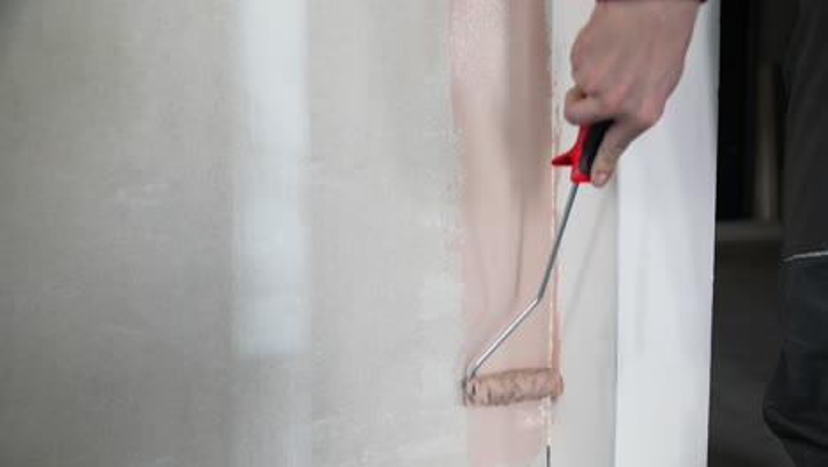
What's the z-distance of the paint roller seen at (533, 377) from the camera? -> 1015 millimetres
